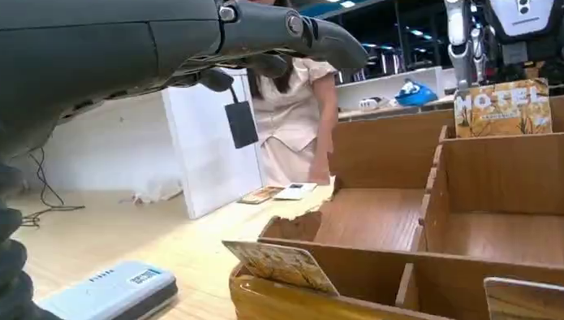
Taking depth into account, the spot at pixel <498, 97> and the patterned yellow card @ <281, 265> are 19.3 cm apart.
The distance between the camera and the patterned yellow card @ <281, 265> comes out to 18.0 cm.
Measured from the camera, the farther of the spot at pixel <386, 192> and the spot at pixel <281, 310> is the spot at pixel <386, 192>.
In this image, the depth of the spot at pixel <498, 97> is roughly 24.5 cm.
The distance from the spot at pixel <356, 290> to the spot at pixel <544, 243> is 11.6 cm.
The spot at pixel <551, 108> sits 23.1 cm from the camera.
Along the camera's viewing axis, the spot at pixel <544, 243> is 21.0 cm out.
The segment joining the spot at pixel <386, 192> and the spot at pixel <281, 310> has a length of 16.0 cm.
